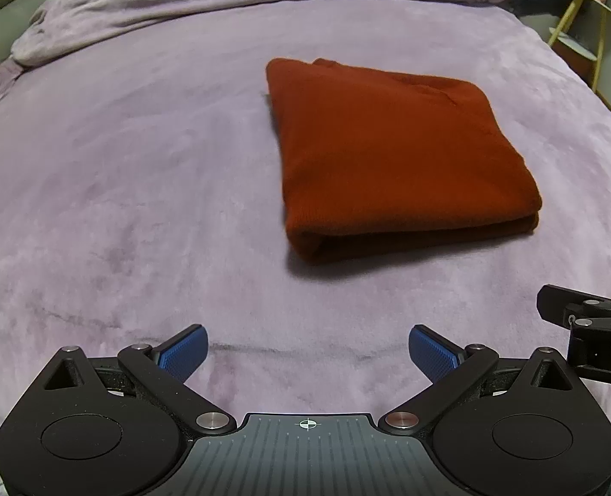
Query: camera to the spot at pixel (344, 395) distance pls
(Unit: centimetres)
Result: I'd estimate 19.2 centimetres.
Query: Determine whether the spot at pixel (251, 114) or the spot at pixel (108, 239) is closer to the camera.
Result: The spot at pixel (108, 239) is in front.
Query: Work out how much farther the spot at pixel (526, 125) lies from the camera than the spot at pixel (129, 452) does. (Unit: centimetres)
Result: Around 28.7 centimetres deeper.
Query: Distance of the spot at pixel (442, 82) from camera < 20 centimetres?
Result: No.
Query: What distance separates the spot at pixel (129, 452) from the spot at pixel (108, 239) in centimetres?
Result: Estimated: 27.0 centimetres.
Query: Please give distance of the spot at pixel (442, 82) from the spot at pixel (251, 114). (Unit: centimetres)
Result: I get 23.1 centimetres.
Query: In three-dimensional space, how far apart are the spot at pixel (526, 125) and the spot at pixel (344, 395) in centimetres?
Result: About 40.0 centimetres, straight-line.
Query: What's the z-distance of the spot at pixel (501, 107) from the camera in centimetres?
Result: 35.0 centimetres or so.
